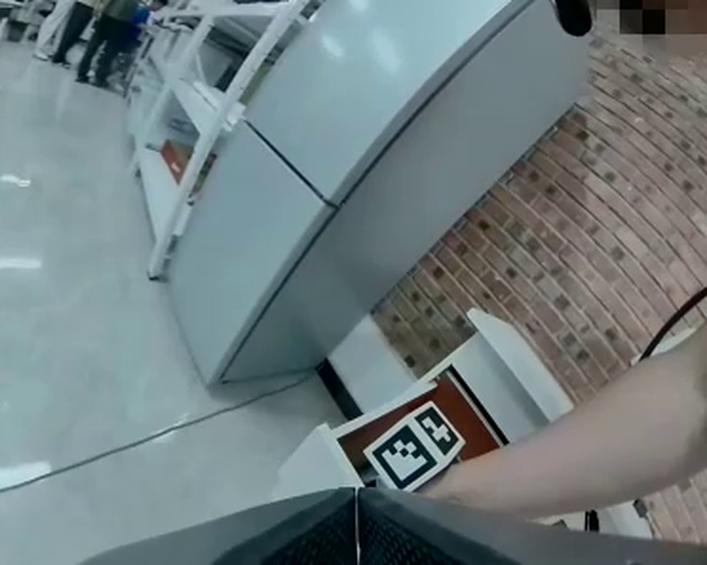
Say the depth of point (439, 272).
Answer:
around 1064 mm
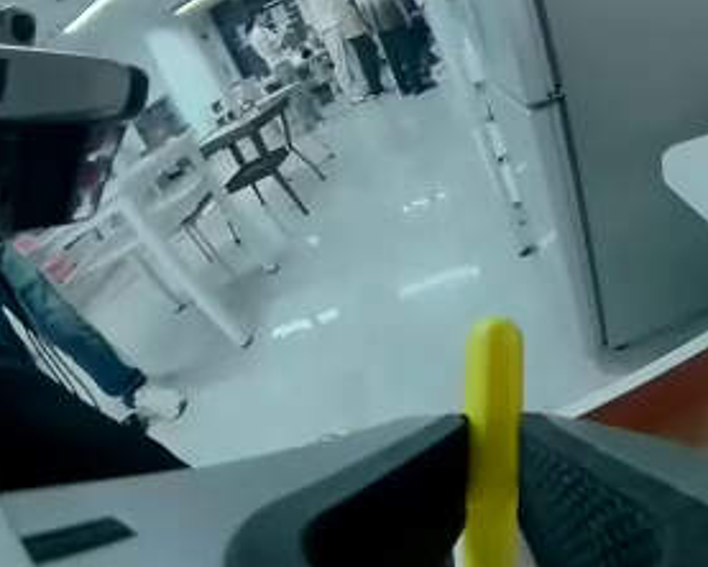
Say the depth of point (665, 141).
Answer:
around 472 mm
